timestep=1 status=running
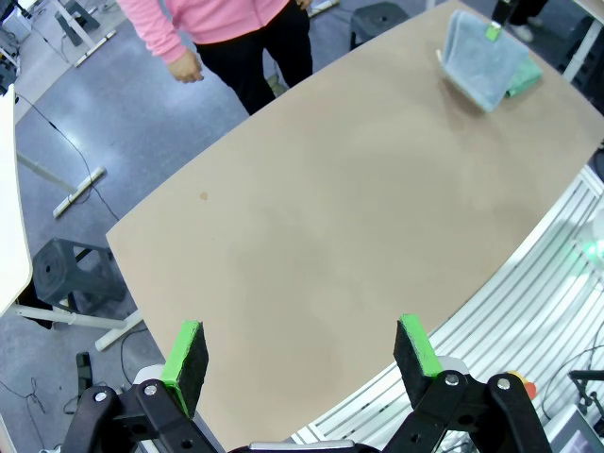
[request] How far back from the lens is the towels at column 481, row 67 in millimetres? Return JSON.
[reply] {"estimate_mm": 564}
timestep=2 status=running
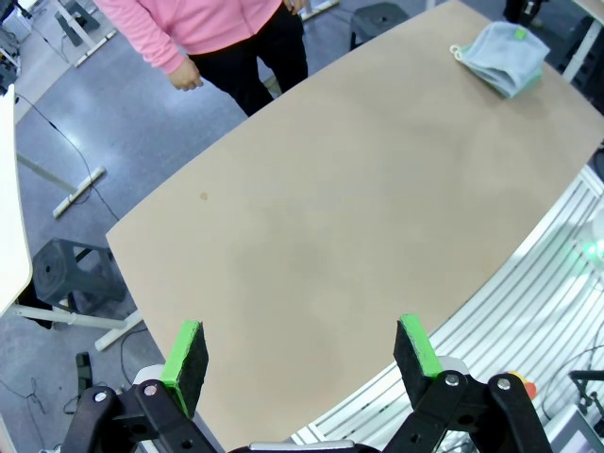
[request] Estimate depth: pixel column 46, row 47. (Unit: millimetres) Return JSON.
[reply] {"estimate_mm": 2497}
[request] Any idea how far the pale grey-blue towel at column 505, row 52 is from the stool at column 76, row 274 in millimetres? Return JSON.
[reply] {"estimate_mm": 1813}
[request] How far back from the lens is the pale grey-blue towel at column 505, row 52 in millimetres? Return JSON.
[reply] {"estimate_mm": 635}
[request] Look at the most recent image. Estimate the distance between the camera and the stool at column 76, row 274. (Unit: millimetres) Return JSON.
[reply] {"estimate_mm": 1360}
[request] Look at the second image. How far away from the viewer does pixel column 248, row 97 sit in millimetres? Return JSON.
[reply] {"estimate_mm": 1224}
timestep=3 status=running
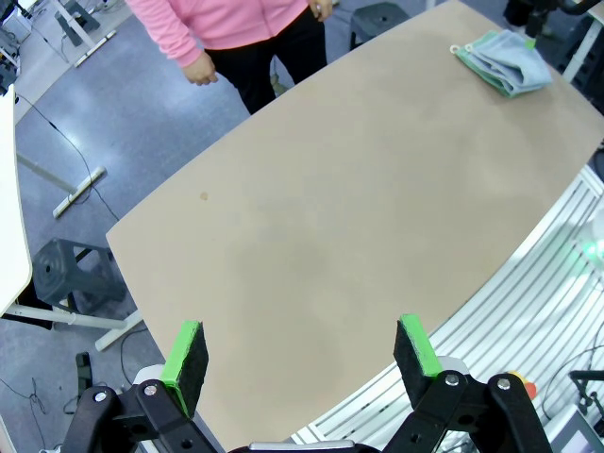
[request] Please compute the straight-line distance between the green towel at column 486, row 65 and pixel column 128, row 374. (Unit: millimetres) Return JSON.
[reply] {"estimate_mm": 1979}
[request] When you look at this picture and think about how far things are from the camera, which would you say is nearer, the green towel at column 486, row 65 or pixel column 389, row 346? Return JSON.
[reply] {"estimate": "pixel column 389, row 346"}
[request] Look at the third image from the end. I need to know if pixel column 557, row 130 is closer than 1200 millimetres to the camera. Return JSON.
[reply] {"estimate": true}
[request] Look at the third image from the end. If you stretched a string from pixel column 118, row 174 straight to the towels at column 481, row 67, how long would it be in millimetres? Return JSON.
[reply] {"estimate_mm": 2018}
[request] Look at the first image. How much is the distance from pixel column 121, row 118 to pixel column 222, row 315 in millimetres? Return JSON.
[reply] {"estimate_mm": 2041}
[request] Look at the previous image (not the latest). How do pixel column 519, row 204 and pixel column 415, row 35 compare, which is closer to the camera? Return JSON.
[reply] {"estimate": "pixel column 519, row 204"}
